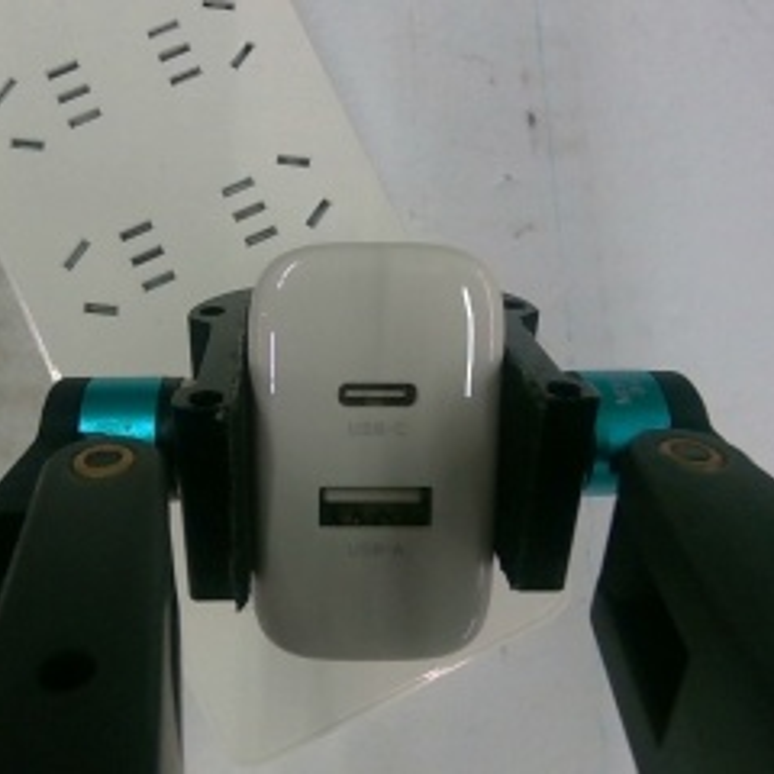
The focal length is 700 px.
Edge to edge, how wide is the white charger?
3.1 cm
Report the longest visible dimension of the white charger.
5.6 cm
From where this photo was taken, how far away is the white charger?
9.2 cm
